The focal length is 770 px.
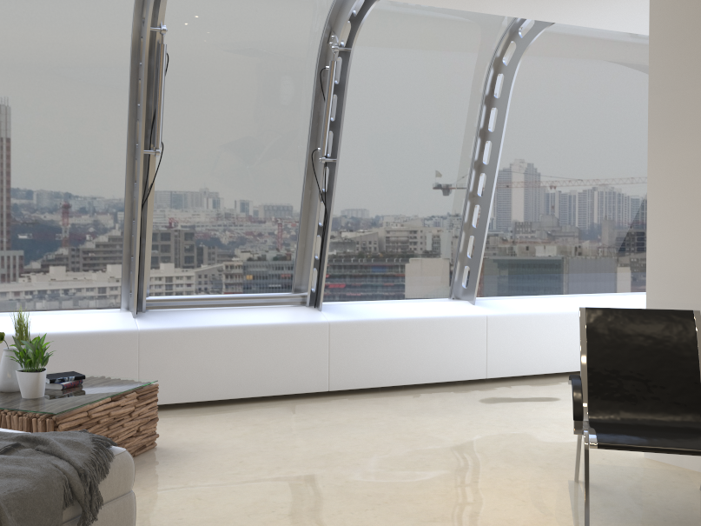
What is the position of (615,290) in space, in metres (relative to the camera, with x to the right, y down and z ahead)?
(2.81, 0.29, 8.24)

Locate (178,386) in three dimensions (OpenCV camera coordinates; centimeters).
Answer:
(-132, 94, 589)

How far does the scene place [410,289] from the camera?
722 cm

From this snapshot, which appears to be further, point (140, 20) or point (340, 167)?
point (340, 167)

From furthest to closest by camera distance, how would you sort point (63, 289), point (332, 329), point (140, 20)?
point (332, 329), point (63, 289), point (140, 20)

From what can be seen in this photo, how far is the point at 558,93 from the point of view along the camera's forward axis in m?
7.17

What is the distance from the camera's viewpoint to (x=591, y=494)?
13.4 feet

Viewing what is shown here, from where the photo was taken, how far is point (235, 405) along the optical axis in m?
6.08

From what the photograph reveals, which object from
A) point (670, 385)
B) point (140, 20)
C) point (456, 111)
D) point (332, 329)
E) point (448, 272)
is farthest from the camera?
point (448, 272)

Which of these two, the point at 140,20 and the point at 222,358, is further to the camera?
the point at 222,358

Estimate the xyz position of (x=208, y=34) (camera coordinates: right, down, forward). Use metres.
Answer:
(-1.07, -1.72, 5.74)

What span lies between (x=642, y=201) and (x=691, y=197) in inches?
144

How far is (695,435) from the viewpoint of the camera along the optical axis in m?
3.61

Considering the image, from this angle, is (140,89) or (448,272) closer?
(140,89)

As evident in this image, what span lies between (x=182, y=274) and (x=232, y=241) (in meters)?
0.49

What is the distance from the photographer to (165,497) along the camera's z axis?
3960mm

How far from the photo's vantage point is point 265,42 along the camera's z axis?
5929 mm

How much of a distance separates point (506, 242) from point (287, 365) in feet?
8.48

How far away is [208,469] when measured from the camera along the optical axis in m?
4.43

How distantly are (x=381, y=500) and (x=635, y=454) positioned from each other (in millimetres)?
1831

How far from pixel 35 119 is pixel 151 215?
1099 millimetres

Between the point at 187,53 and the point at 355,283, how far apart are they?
8.20 feet

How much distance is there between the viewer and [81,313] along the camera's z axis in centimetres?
591
